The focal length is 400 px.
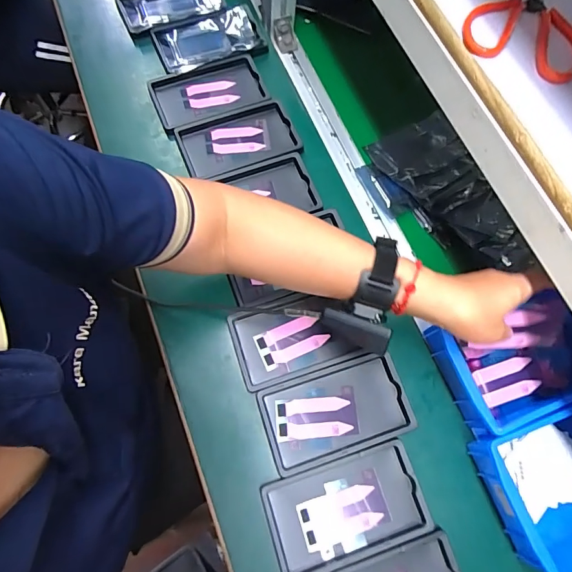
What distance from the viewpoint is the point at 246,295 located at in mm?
467

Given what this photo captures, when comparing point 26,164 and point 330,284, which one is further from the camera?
point 330,284

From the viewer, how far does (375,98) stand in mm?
776

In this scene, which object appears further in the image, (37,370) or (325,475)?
(325,475)

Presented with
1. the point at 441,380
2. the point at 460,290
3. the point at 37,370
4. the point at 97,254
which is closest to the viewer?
the point at 37,370

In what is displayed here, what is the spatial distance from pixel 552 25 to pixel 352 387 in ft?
1.283

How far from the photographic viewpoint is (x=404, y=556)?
1.300 feet

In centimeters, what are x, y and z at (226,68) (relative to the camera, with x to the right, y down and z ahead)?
(-8.9, -32.5, 59.1)

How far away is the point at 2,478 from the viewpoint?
8.66 inches

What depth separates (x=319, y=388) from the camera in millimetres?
450

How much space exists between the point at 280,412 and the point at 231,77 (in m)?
0.480

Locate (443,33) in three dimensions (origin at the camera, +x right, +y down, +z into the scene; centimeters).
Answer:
(13.8, -22.1, 34.7)

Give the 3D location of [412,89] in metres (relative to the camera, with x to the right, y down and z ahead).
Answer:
(0.240, -0.373, 0.751)

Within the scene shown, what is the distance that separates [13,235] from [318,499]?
14.70 inches

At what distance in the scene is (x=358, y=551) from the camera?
1.303 ft

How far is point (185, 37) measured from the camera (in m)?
0.608

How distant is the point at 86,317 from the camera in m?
0.268

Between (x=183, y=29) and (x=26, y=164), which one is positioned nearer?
(x=26, y=164)

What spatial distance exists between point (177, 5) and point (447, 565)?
0.824 metres

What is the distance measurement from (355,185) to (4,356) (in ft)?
1.525

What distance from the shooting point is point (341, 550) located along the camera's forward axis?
0.398m

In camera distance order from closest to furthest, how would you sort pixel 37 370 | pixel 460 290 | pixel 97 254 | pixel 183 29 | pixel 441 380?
pixel 37 370, pixel 97 254, pixel 460 290, pixel 441 380, pixel 183 29

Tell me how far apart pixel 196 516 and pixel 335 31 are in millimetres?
982
